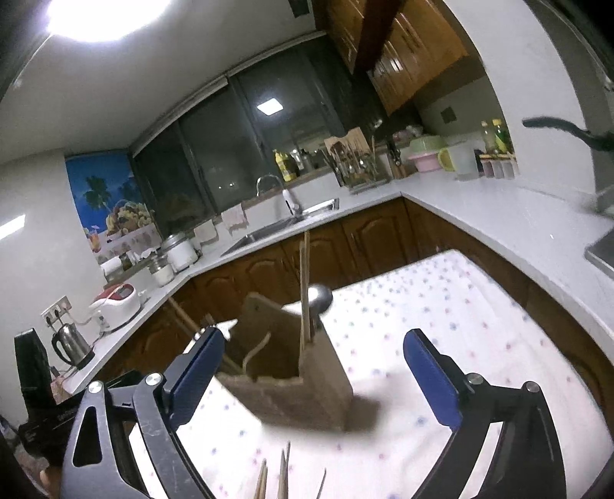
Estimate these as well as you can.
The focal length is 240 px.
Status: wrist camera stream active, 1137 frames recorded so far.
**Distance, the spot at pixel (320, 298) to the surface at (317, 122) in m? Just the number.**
1.82

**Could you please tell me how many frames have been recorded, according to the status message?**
1137 frames

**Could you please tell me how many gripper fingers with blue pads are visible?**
Two fingers

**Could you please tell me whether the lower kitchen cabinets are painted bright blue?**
No, the lower cabinets are brown.

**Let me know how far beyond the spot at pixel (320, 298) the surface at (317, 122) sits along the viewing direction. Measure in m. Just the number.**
1.40

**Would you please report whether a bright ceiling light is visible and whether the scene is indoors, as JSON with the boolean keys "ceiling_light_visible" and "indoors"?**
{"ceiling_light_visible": true, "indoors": true}

